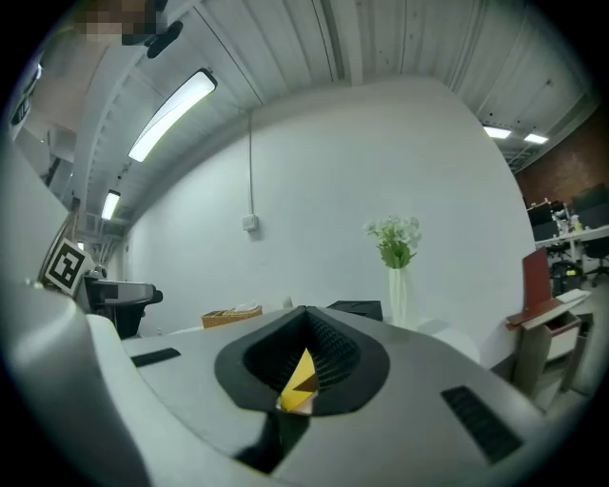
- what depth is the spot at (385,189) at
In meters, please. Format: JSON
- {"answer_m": 0.714}
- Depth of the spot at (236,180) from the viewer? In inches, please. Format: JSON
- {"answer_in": 40.7}
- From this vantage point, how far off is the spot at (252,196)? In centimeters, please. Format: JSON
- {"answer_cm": 95.5}
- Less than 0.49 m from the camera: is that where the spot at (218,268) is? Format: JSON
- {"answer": false}
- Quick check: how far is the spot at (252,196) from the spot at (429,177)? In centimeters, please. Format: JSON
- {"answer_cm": 113.9}
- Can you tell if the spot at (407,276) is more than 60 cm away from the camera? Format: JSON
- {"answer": false}
